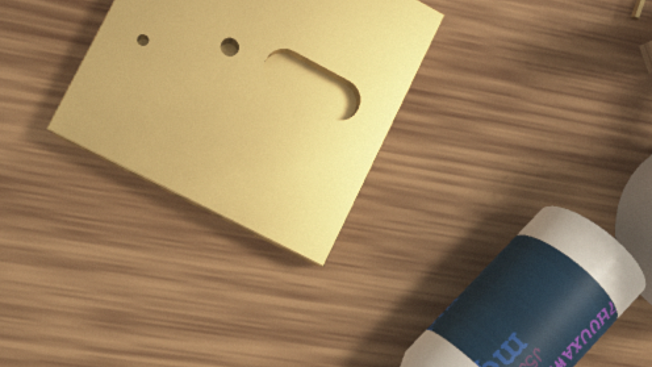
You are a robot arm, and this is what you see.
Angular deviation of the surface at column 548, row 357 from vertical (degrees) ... 76°
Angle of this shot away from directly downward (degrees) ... 12°
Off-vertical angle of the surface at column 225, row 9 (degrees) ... 90°
